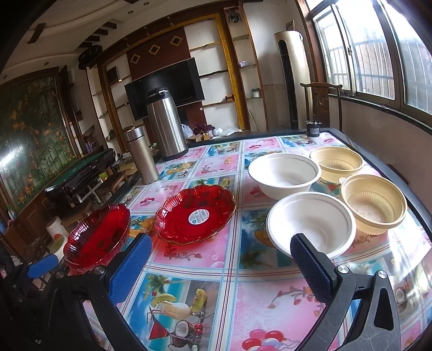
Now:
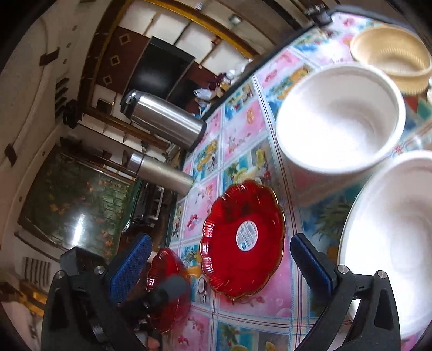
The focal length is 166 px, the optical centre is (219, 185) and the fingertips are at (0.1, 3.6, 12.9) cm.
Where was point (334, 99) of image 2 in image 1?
[285, 171]
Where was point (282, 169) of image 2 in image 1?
[238, 191]
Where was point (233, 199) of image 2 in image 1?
[199, 193]
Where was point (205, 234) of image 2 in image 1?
[166, 206]
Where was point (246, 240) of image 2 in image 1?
[198, 218]
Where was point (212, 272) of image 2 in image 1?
[164, 229]
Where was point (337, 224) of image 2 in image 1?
[264, 221]
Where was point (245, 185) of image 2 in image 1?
[212, 187]
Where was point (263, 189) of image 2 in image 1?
[225, 193]
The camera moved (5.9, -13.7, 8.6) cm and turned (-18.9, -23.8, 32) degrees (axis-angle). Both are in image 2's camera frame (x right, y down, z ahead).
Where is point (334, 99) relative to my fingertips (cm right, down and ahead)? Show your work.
Same point in image 1: (285, 171)
Lens distortion: too large to triangulate
Depth ≈ 16.3 cm
Right of the camera ≈ 15.7 cm
Down from the camera ≈ -11.8 cm
From the fingertips = (right, down, depth) - fingertips = (15.7, -11.8, 16.3) - (0.1, 3.6, 12.9) = (15.6, -15.4, 3.4) cm
Between the fingers? no
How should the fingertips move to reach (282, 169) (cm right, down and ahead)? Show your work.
Same point in image 1: (238, 191)
Lens distortion: small
With the camera's turn undone = (238, 191) rotated by (18.9, 23.8, -32) degrees = (299, 98)
Disparity in y = 98 - 169 = -71 px
Pixels from centre = 98 - 185 = -87 px
Depth = (focal length × move down - pixels from centre × move ahead) / disparity = (166 × (-13.7) - (-87) × 8.6) / (-71) = (-2274.2 - (-748.2)) / (-71) = -1526 / (-71) = 21.5 cm
Right of the camera ≈ 8.6 cm
Down from the camera ≈ -2.2 cm
From the fingertips = (right, down, depth) - fingertips = (8.6, -2.2, 21.5) - (0.1, 3.6, 12.9) = (8.5, -5.8, 8.6) cm
Between the fingers? no
